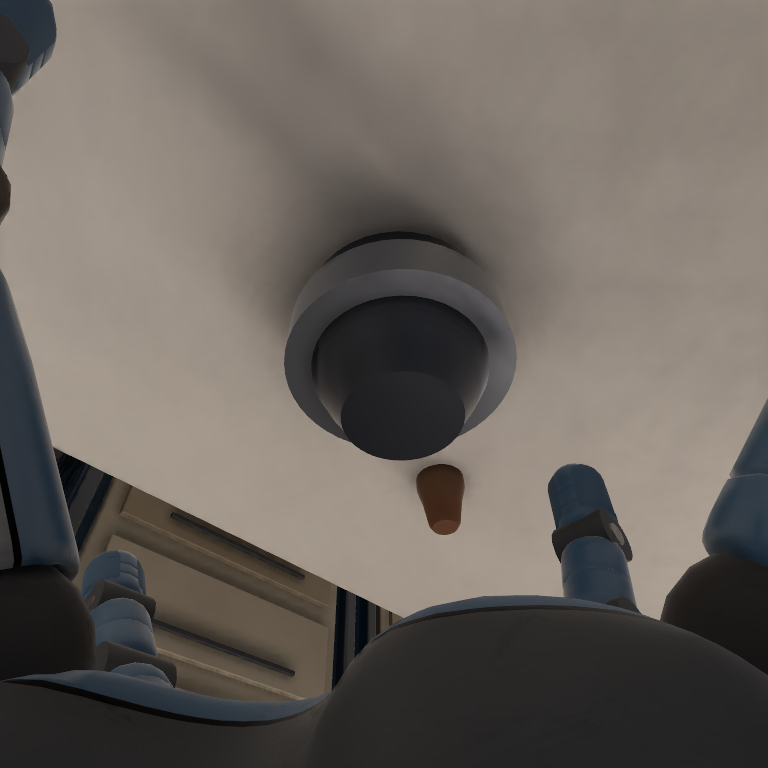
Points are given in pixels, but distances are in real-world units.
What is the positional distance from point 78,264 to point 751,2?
0.978 feet

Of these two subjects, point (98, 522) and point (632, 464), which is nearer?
point (632, 464)

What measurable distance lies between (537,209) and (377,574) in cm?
31.7

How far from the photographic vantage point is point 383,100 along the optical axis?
0.727 ft

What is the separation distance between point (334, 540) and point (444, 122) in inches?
11.94

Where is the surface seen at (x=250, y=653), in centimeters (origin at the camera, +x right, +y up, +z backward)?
(-31.6, -63.8, -132.0)

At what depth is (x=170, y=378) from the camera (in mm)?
314

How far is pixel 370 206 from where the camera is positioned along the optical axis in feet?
0.82

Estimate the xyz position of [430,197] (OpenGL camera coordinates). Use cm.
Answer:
(2.1, 8.3, -24.8)

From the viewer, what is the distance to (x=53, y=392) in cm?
32.0

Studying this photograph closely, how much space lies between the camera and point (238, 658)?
1.29 meters

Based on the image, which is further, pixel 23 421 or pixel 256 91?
pixel 256 91

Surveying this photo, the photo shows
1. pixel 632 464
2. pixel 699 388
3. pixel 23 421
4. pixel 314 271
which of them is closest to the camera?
pixel 23 421

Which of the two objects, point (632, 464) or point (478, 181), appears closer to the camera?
point (478, 181)

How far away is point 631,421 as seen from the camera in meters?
0.34

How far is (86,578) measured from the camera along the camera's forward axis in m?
0.21

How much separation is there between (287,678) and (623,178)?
1415mm

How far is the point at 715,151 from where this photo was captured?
23.6 cm

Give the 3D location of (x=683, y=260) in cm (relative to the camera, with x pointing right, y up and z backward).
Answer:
(14.5, 6.0, -27.0)

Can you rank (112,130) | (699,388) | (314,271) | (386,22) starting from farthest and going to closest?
(699,388) → (314,271) → (112,130) → (386,22)

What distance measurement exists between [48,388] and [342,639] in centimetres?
144.7

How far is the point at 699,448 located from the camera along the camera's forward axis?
35.8 cm

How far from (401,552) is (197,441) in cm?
18.2
